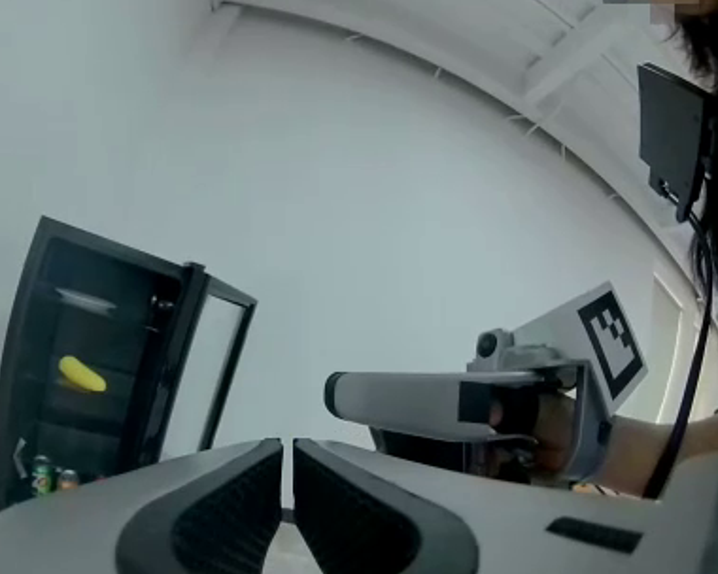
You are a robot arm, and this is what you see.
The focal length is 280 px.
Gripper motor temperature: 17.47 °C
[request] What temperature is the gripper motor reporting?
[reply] 17.47 °C
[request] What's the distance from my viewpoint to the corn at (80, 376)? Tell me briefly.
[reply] 48 cm.
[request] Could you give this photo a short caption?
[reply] Gripper's view of an open fridge
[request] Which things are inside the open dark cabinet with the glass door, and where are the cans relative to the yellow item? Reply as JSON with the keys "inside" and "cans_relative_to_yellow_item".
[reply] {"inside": ["yellow elongated item", "cans"], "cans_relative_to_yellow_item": "below"}
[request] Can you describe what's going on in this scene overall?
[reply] A camera mounted on a gripper looks out over its closed dark jaws into a room with plain white walls. On the left, a small dark fridge stands with its glass door open, holding a yellow item and some cans. On the right, a person's hand holds another device with a black-and-white square marker on it.
